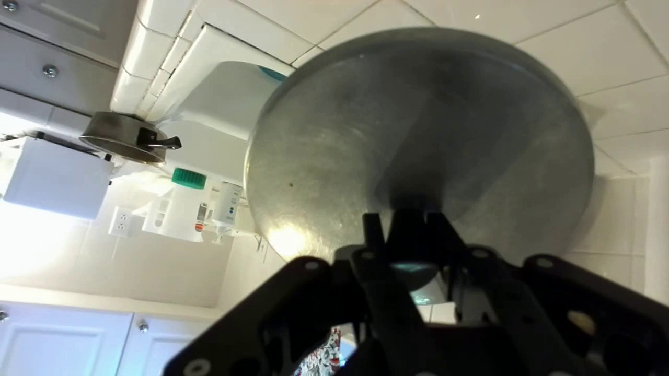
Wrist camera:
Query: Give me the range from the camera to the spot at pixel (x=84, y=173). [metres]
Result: Around 1.186 metres
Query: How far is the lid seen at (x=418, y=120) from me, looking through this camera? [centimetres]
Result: Around 15.2 centimetres
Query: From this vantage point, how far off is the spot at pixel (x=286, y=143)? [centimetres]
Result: Around 16.8 centimetres
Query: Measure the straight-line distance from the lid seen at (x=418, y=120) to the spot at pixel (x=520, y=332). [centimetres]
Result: Around 9.0 centimetres
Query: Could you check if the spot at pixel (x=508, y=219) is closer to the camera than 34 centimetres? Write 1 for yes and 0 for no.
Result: 1
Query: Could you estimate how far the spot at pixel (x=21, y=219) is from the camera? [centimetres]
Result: Around 162.0 centimetres
